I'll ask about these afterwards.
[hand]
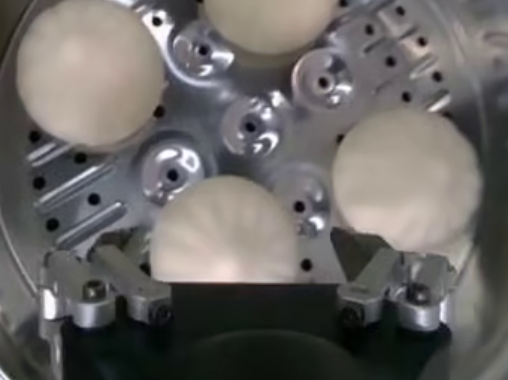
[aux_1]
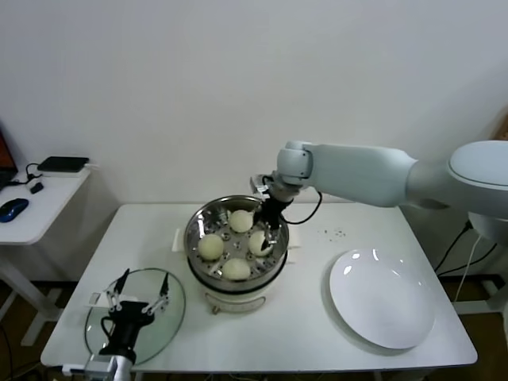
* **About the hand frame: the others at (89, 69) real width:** 71 mm
